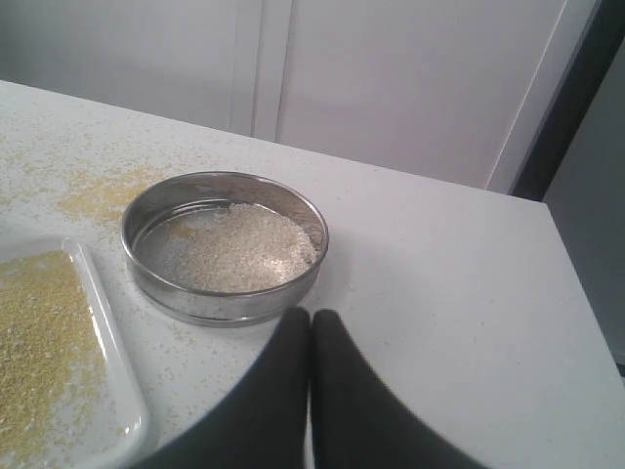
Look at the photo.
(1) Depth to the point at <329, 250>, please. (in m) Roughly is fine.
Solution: Close to 0.55 meters.
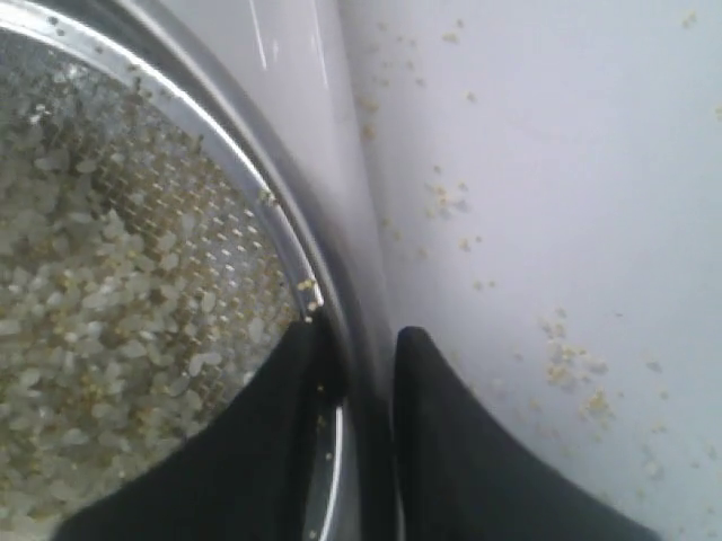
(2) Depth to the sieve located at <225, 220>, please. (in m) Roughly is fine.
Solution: Close to 0.14 meters.
